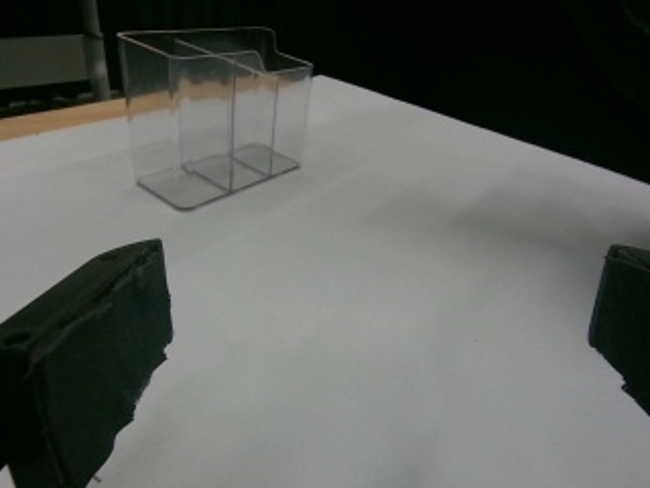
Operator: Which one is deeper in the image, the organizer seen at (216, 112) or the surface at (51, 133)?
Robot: the surface at (51, 133)
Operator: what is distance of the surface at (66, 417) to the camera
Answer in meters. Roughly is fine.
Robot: roughly 0.06 m
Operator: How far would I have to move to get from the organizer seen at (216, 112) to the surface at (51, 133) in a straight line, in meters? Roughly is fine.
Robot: roughly 0.18 m
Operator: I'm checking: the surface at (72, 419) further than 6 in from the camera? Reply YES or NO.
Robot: NO
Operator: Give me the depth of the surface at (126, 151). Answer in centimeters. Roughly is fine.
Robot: roughly 37 cm
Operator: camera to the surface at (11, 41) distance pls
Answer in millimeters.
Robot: roughly 1427 mm
